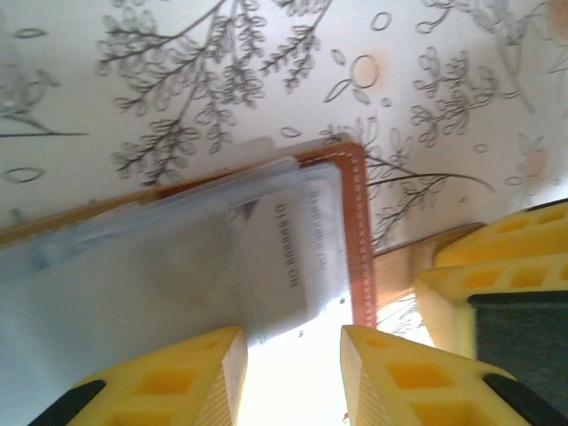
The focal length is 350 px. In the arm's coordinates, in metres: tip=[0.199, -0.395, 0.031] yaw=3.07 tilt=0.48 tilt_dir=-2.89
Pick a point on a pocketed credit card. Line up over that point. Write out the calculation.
Pocketed credit card: at (284, 250)
Spot straight below the gripper: (285, 329)
Error right in the picture ≈ 0.000 m
Error up in the picture ≈ 0.025 m
Picture right, in the arm's axes = (cos(yaw), sin(yaw)) = (cos(3.07), sin(3.07)) = (-0.997, 0.072)
Picture up, in the arm's axes = (-sin(yaw), cos(yaw)) = (-0.072, -0.997)
Move = error right × picture right + error up × picture up = 0.000 × (-0.997, 0.072) + 0.025 × (-0.072, -0.997) = (-0.002, -0.025) m
Goal = tip + move = (0.199, -0.395) + (-0.002, -0.025) = (0.197, -0.420) m
Distance to move = √((-0.002)² + (-0.025)²) = 0.025 m
Lined up before moving (within 0.02 m)? 0.025 ≥ 0.02, so no
